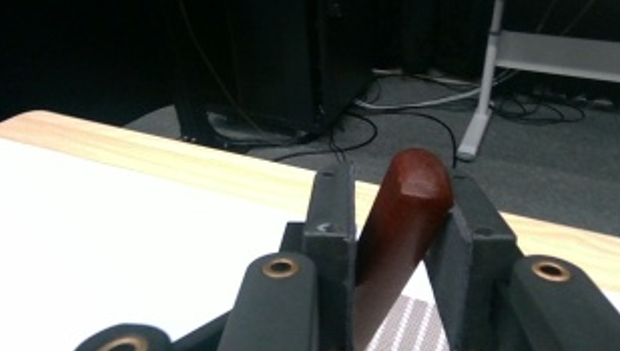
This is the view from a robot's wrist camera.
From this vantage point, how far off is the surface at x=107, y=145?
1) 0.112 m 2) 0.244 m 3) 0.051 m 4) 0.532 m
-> 4
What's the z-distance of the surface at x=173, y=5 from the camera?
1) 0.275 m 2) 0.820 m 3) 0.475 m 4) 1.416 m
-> 4
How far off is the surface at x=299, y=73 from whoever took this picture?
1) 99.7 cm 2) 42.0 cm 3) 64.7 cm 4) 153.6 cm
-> 4
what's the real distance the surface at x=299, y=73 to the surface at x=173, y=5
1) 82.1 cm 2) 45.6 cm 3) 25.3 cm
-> 2
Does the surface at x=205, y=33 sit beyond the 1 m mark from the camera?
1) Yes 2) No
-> 1
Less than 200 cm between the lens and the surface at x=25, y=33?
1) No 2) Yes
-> 2
